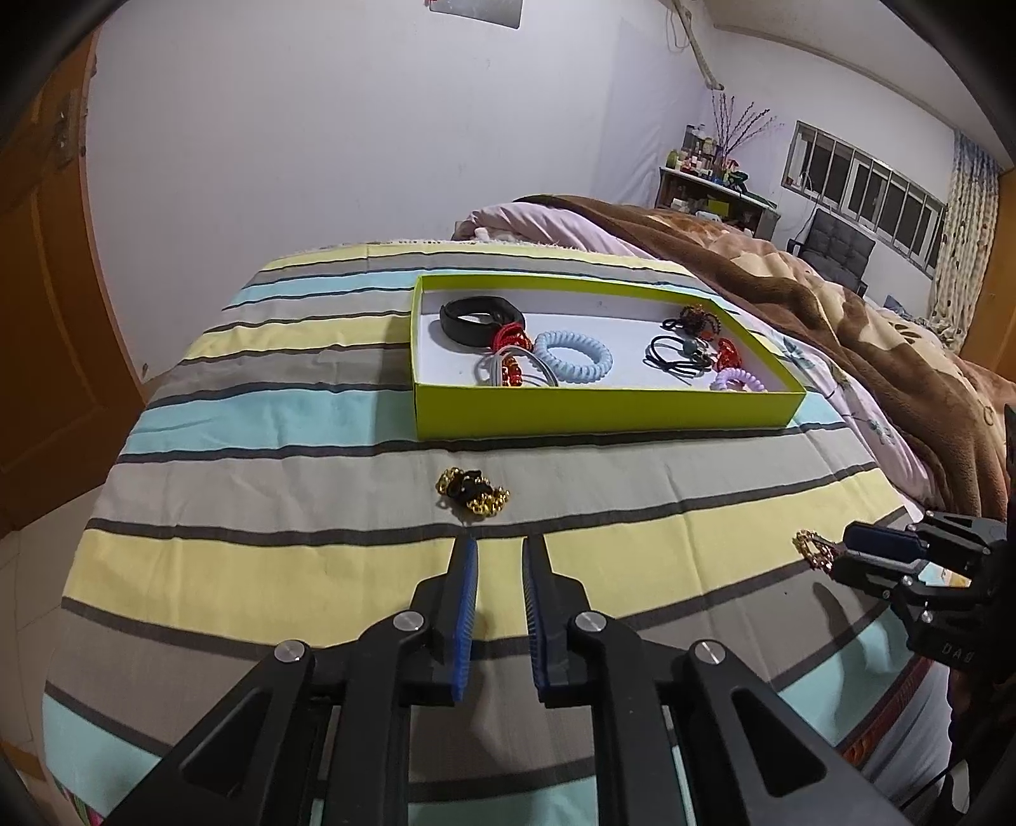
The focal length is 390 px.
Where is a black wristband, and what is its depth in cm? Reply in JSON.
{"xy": [474, 333], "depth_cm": 25.5}
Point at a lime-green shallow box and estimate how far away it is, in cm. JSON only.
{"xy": [636, 397], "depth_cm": 19.9}
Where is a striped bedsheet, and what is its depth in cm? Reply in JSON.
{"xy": [270, 503], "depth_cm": 15.9}
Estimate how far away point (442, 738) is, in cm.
10.1
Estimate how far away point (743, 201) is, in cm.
171.8
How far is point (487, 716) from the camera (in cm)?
10.9
